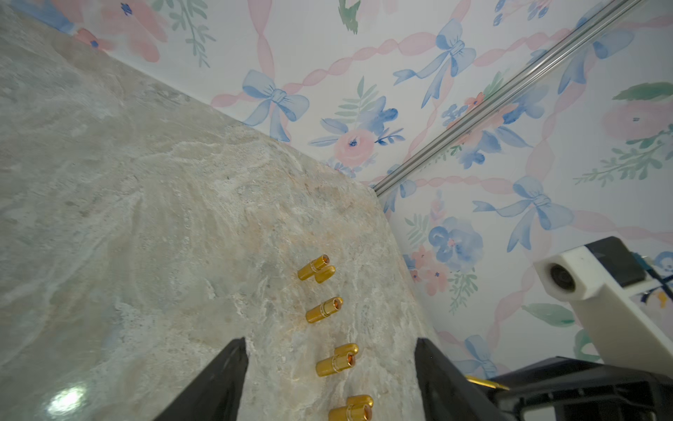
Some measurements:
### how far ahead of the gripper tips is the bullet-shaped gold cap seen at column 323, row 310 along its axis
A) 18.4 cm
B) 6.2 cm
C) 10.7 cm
A

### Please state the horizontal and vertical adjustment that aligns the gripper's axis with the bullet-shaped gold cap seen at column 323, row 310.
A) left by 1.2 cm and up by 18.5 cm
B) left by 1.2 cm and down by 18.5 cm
B

